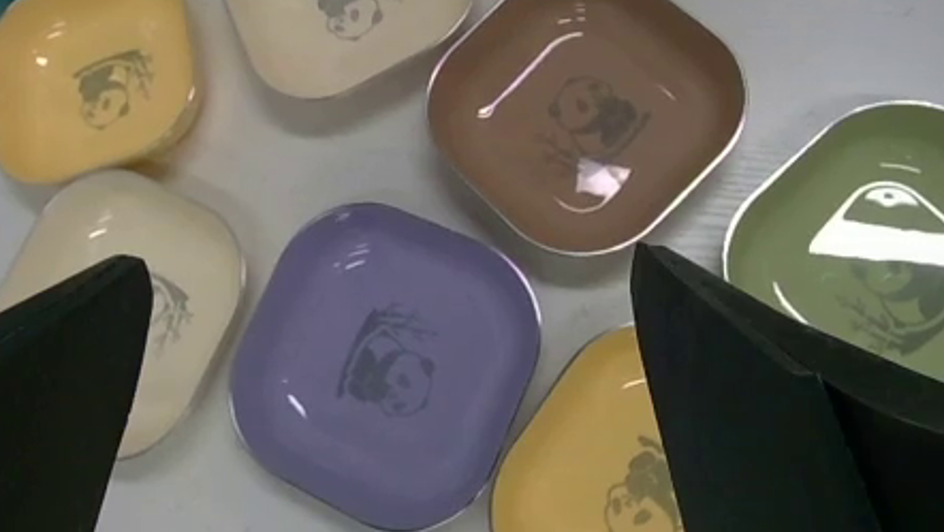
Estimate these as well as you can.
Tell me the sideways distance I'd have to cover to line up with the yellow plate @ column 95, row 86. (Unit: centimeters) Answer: 20.2cm to the left
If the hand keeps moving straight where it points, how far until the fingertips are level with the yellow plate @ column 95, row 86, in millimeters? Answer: 307mm
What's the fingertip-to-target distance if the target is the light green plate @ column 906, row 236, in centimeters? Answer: 34.4cm
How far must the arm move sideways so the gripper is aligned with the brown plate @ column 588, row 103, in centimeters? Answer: 9.9cm to the right
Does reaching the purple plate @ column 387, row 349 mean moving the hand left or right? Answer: left
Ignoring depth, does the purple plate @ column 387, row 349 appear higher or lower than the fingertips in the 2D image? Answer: lower
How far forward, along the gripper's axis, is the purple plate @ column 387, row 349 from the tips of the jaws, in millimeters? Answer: 128mm
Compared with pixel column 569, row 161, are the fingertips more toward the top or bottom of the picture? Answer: bottom
